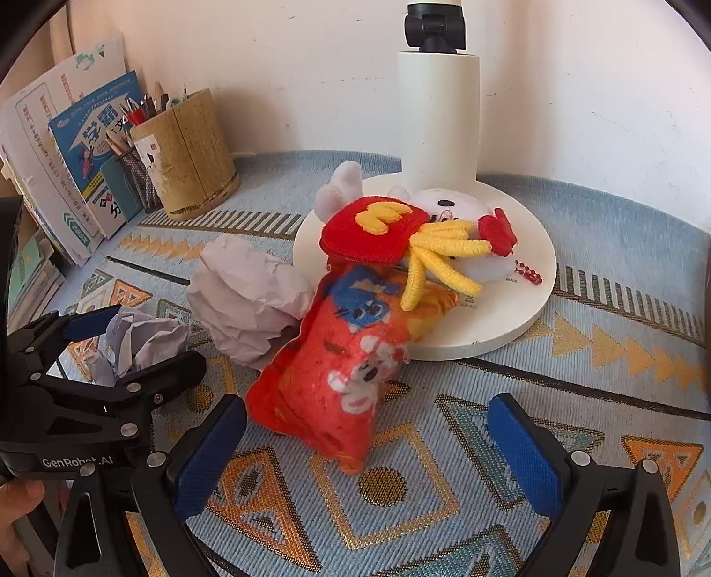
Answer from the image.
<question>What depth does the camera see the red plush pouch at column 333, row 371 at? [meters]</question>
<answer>0.095 meters</answer>
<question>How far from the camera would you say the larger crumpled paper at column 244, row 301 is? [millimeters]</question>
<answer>106 millimeters</answer>
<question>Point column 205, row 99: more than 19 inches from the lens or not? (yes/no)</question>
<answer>no</answer>
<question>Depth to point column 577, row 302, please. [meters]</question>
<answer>0.135 meters</answer>
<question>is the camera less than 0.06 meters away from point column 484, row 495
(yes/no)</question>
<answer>no</answer>
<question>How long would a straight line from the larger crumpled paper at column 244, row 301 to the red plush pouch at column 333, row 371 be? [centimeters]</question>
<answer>4.4 centimeters</answer>
